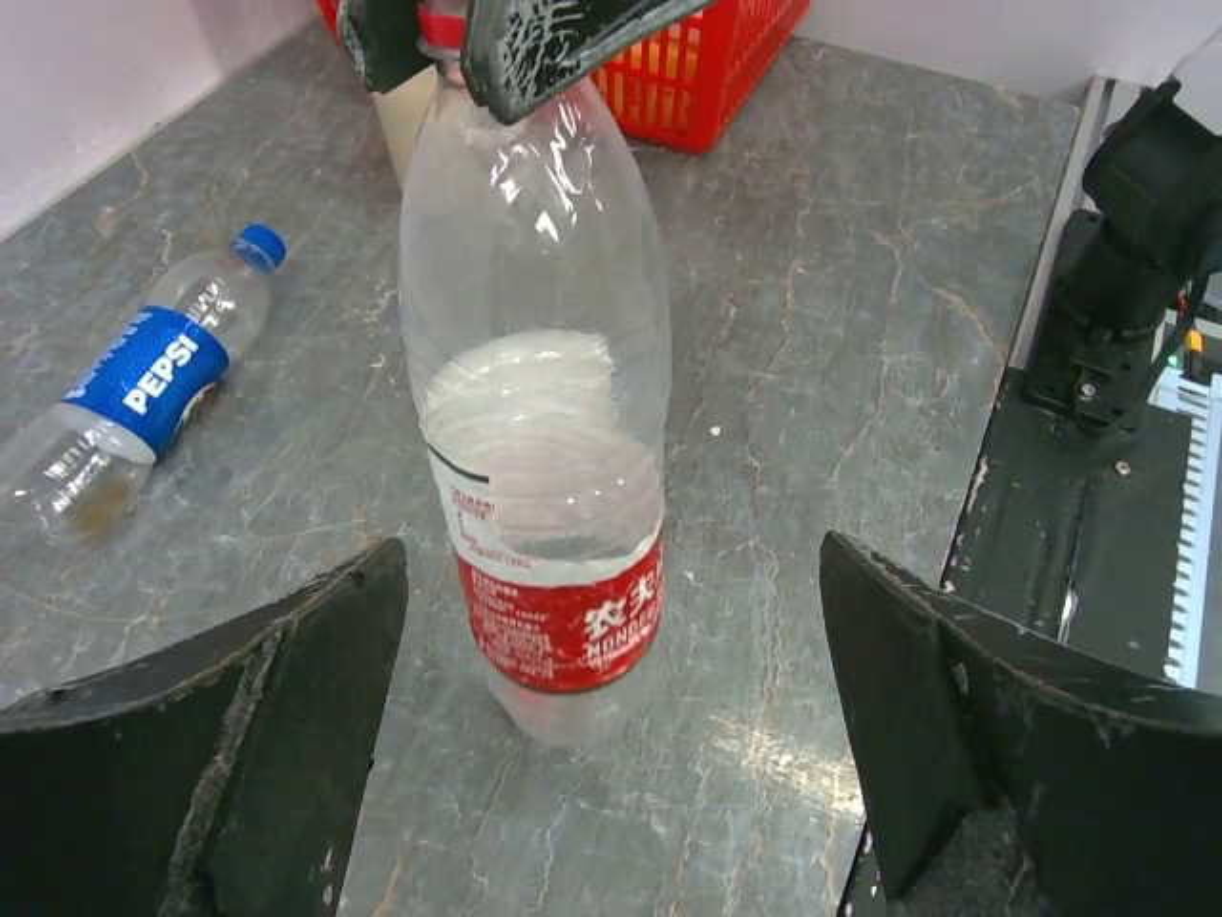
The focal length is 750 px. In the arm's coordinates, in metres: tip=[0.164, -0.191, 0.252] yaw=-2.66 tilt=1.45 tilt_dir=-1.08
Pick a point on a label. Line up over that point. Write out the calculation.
Label: at (163, 362)
Going straight down, the gripper lands at: (636, 787)
Gap right in the image: about -0.269 m
Gap up in the image: about 0.216 m
Image right, in the arm's axes = (cos(yaw), sin(yaw)) = (cos(-2.66), sin(-2.66)) = (-0.886, -0.463)
Image up, in the arm's axes = (-sin(yaw), cos(yaw)) = (0.463, -0.886)
Move = gap right * image right + gap up * image up = -0.269 * (-0.886, -0.463) + 0.216 * (0.463, -0.886) = (0.338, -0.067) m
Target = tip + move = (0.164, -0.191) + (0.338, -0.067) = (0.502, -0.258) m
Length of the move = sqrt(0.338^2 + (-0.067)^2) = 0.345 m
Already lined up (within 0.02 m)? 0.345 >= 0.02, so no
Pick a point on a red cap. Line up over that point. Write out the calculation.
Red cap: at (443, 29)
Going straight down, the gripper lands at: (636, 787)
Gap right in the image: about -0.027 m
Gap up in the image: about 0.071 m
Image right, in the arm's axes = (cos(yaw), sin(yaw)) = (cos(-2.66), sin(-2.66)) = (-0.886, -0.463)
Image up, in the arm's axes = (-sin(yaw), cos(yaw)) = (0.463, -0.886)
Move = gap right * image right + gap up * image up = -0.027 * (-0.886, -0.463) + 0.071 * (0.463, -0.886) = (0.057, -0.050) m
Target = tip + move = (0.164, -0.191) + (0.057, -0.050) = (0.221, -0.241) m
Length of the move = sqrt(0.057^2 + (-0.050)^2) = 0.076 m
Already lined up (within 0.02 m)? 0.076 >= 0.02, so no
